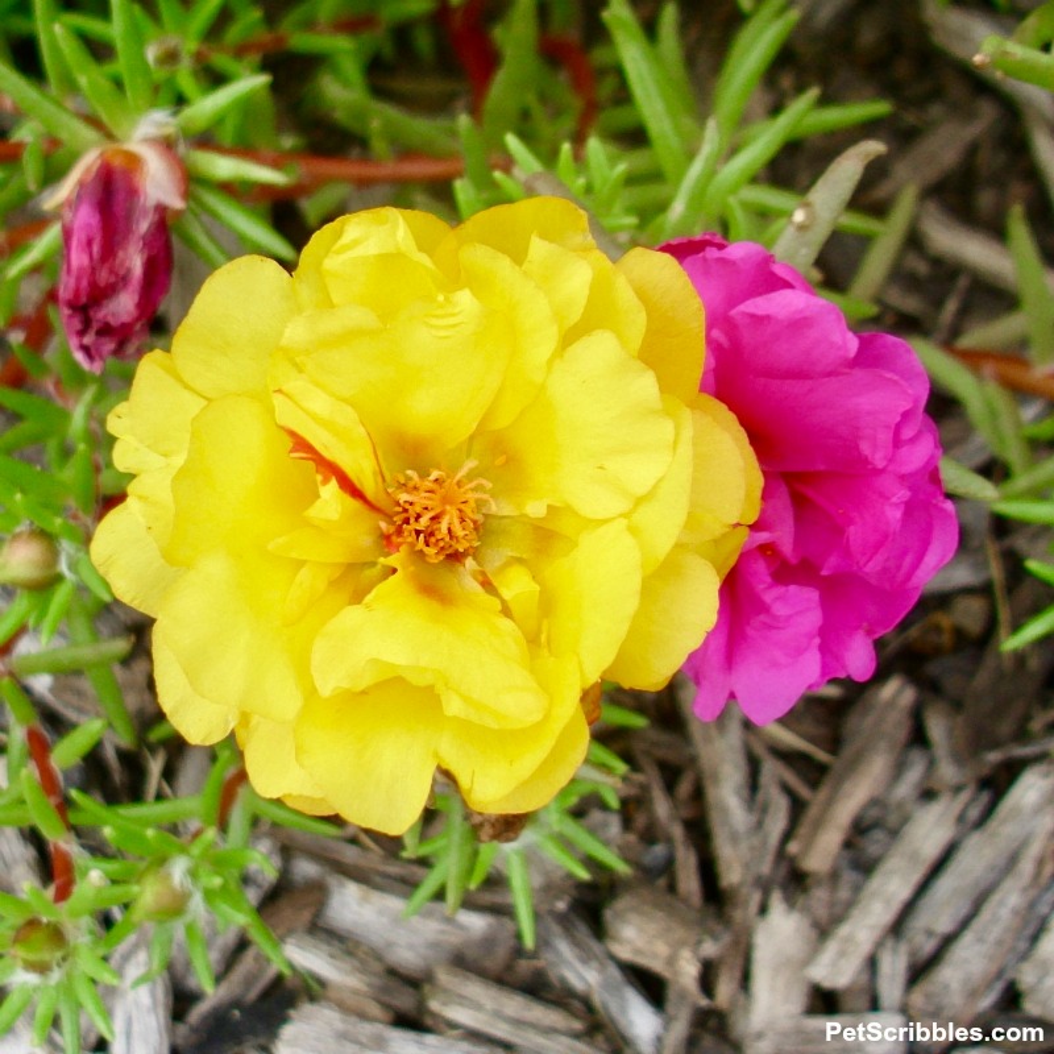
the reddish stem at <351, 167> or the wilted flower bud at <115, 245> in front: the wilted flower bud
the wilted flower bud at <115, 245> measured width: 1 cm
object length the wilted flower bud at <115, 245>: 2 cm
